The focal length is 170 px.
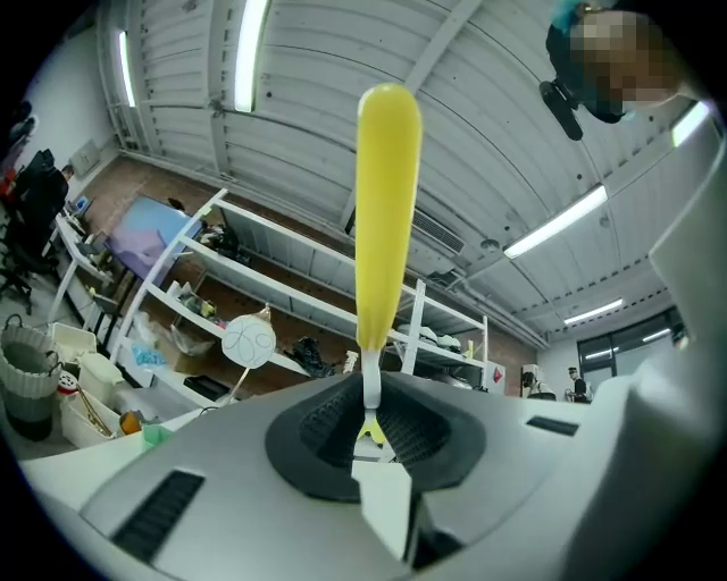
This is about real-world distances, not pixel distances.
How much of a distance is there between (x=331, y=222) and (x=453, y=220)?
5.076 ft

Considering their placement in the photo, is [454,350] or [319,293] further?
[319,293]

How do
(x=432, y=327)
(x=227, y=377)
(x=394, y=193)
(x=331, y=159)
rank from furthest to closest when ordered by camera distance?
(x=432, y=327) > (x=331, y=159) > (x=227, y=377) > (x=394, y=193)

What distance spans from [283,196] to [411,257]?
207.6 cm

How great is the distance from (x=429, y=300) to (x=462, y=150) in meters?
1.483

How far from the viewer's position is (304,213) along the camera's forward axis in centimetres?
201.3

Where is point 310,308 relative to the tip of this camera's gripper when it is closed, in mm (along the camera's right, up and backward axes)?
(-478, -111, -1284)

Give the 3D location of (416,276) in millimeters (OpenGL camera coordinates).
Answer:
(708, 176, -2409)

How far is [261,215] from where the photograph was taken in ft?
6.381

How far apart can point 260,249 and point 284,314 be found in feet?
2.438

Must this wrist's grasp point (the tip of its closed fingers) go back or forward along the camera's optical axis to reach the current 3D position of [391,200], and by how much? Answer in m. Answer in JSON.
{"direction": "back", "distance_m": 0.047}

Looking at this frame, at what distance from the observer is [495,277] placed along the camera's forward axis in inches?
97.45

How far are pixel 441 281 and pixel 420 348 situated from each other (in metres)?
1.435

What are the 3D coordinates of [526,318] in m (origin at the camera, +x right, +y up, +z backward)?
(3.471, -0.651, -2.924)

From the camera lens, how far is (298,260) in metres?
1.630

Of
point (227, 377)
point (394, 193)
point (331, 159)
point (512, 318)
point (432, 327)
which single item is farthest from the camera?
point (512, 318)

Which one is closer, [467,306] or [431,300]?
[431,300]

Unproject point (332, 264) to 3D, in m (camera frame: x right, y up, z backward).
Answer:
(-0.314, 0.214, -1.531)

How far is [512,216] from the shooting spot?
1562 mm

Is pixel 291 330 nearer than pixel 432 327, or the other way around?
pixel 291 330

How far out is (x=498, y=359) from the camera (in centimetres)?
272.2

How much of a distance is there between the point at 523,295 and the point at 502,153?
266.5 centimetres

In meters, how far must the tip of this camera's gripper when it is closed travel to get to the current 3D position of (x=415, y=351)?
1.355

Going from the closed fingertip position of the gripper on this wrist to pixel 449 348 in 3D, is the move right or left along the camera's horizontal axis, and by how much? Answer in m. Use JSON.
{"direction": "right", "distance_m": 0.828}

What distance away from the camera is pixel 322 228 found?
2.138 metres

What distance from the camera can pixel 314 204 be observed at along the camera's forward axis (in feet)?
7.481

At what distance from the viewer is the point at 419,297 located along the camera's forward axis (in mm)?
1535
